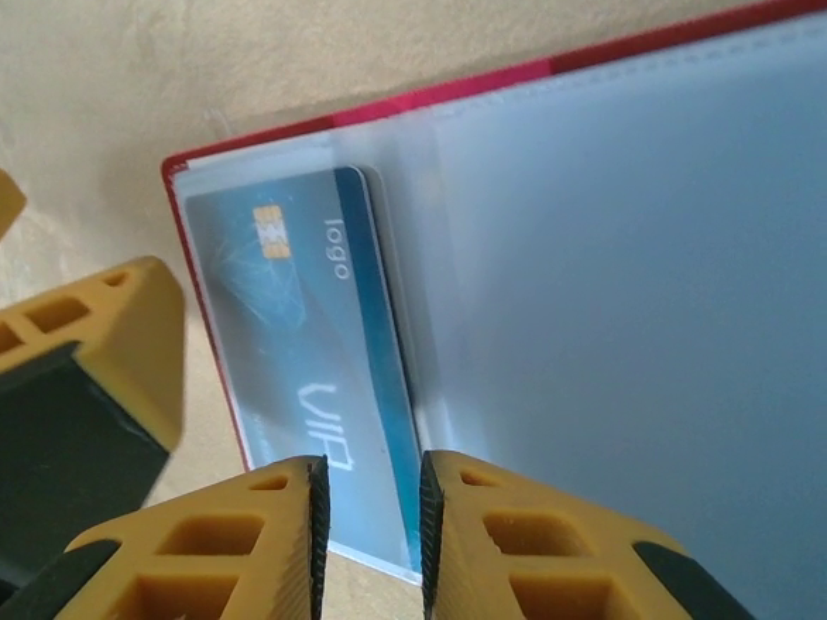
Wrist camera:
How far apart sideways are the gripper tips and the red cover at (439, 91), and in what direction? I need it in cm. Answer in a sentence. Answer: The horizontal offset in the image from the tool tip to the red cover at (439, 91) is 1.0 cm right.
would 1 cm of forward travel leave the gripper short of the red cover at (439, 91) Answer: Yes
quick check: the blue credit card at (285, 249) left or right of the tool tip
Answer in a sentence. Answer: Horizontally, the blue credit card at (285, 249) is offset from the gripper to the left.
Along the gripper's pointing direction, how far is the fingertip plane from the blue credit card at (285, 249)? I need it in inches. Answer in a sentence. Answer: Moving straight along its axis, the tool tip reaches the level of the blue credit card at (285, 249) after 1.4 in.
